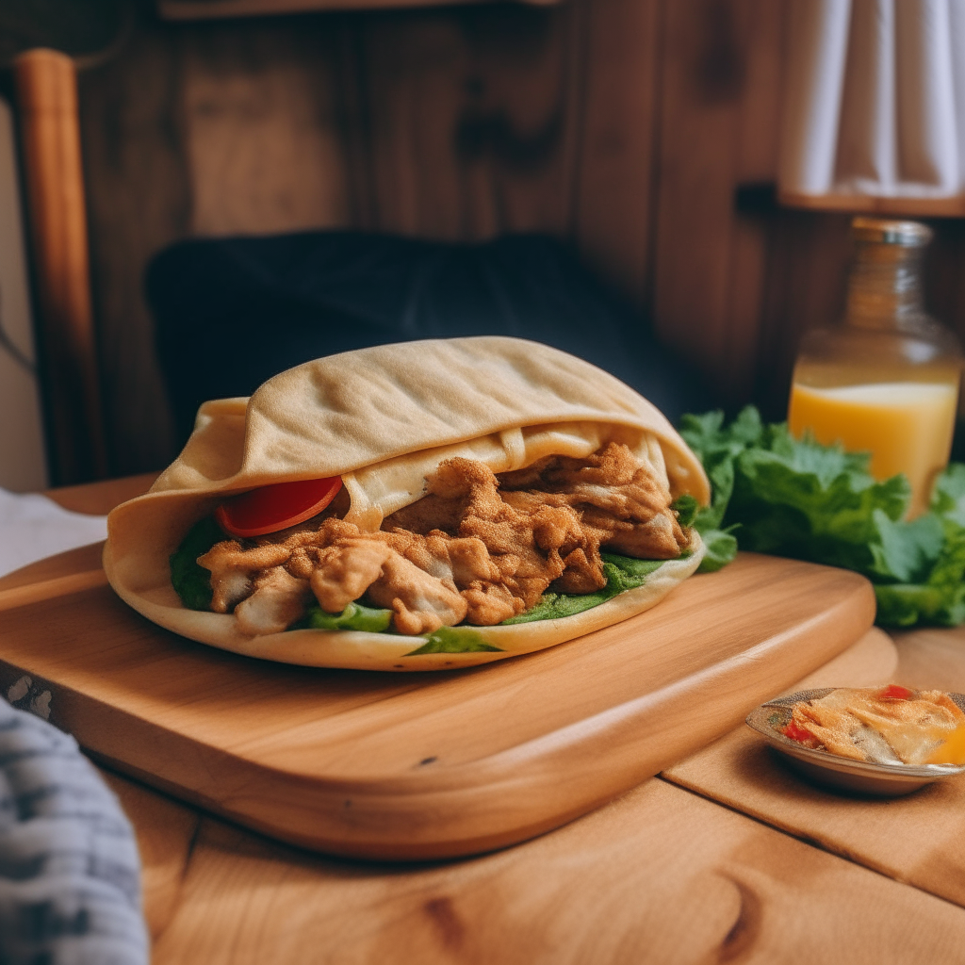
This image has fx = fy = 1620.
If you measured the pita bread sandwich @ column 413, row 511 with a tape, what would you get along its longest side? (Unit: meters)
0.203 m
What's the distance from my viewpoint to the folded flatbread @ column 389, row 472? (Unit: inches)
21.4 in
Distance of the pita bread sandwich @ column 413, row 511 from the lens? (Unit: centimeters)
55.2 cm
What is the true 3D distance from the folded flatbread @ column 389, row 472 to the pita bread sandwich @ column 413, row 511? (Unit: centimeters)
1.7 cm
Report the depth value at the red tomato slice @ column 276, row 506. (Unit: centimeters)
54.4 cm
